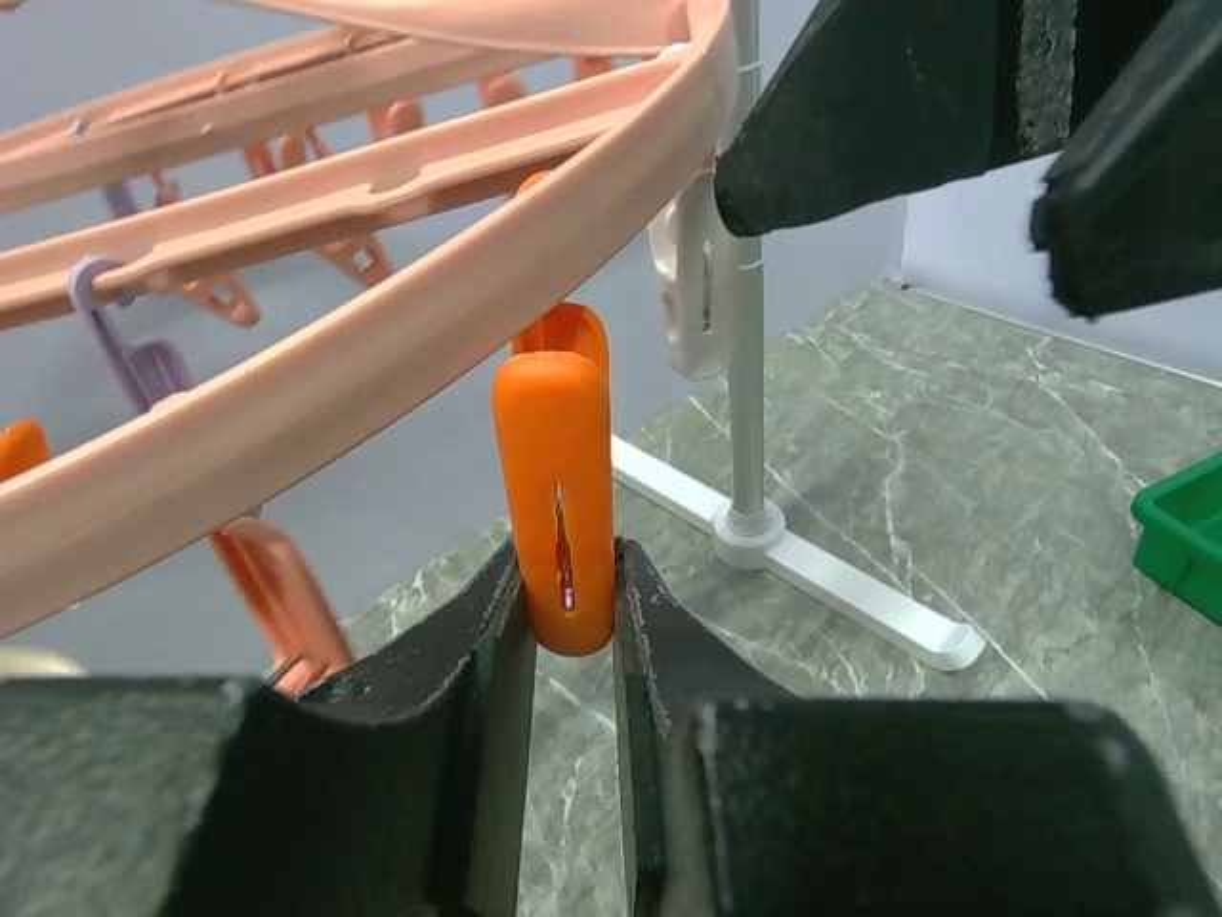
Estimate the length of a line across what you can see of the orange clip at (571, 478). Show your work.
True size ≈ 1.5 cm
Edges: (505, 480), (612, 477)
Size in the image = √((612 − 505)² + (480 − 477)²) = 107 px
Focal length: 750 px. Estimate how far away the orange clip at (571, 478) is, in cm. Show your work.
Depth = focal length × true size ÷ size in the image = 750 × 1.5 ÷ 107 = 10.5 cm
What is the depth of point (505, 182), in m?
0.13
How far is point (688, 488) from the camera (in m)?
0.64
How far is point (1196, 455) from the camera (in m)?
0.63
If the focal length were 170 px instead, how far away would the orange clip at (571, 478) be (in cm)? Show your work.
Depth = focal length × true size ÷ size in the image = 170 × 1.5 ÷ 107 = 2.4 cm
